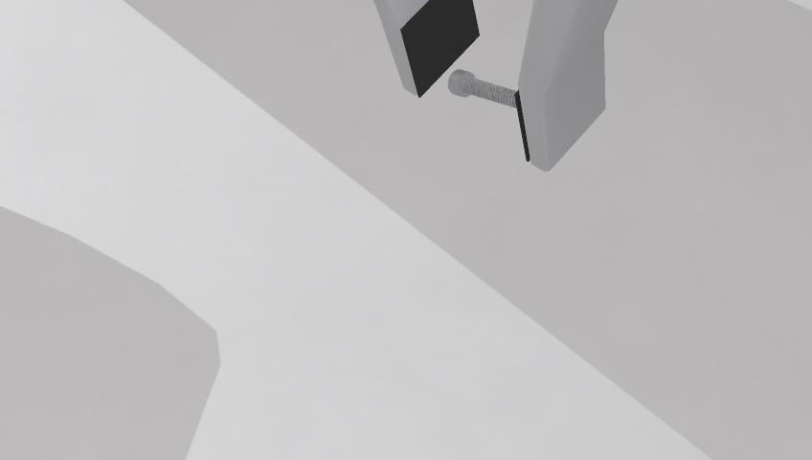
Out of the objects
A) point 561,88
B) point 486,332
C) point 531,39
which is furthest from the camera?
point 486,332

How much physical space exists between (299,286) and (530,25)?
0.160m

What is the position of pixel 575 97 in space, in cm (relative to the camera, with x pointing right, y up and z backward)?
(3.7, 2.9, -33.2)

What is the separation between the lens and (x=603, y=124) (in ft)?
1.531

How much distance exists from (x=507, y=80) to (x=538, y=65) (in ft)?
0.562

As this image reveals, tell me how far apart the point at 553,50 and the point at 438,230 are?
15.3 cm

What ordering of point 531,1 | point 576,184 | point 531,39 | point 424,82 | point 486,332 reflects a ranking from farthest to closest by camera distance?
point 531,1
point 576,184
point 486,332
point 424,82
point 531,39

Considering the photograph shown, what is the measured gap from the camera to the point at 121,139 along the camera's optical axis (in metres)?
0.471

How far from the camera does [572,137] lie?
13.53 inches

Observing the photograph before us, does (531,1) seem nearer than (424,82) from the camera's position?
No

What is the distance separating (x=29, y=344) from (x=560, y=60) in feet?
0.645

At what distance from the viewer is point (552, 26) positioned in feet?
0.955

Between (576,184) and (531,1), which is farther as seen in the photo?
(531,1)

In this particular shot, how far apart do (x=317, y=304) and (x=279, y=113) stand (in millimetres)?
72

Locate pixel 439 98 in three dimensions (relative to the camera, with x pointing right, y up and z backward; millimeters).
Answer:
(11, 41, -475)

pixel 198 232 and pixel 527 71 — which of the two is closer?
pixel 527 71

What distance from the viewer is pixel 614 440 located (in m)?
0.405

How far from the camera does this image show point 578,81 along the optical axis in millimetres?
329

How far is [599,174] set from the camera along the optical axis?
1.495ft

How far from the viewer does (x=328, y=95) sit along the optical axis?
478 millimetres

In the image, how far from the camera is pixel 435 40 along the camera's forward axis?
1.160 feet

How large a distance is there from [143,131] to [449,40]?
14.7 centimetres

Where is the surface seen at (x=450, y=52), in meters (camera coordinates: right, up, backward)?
(0.011, 0.042, -0.362)
